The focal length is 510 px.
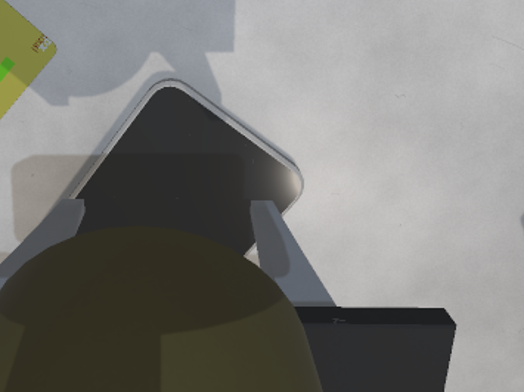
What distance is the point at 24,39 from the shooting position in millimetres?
183

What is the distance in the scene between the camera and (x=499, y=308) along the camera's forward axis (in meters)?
0.264

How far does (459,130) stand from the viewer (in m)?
0.223

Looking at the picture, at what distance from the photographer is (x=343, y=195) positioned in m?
0.229

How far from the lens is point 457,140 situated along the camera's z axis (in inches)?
8.84
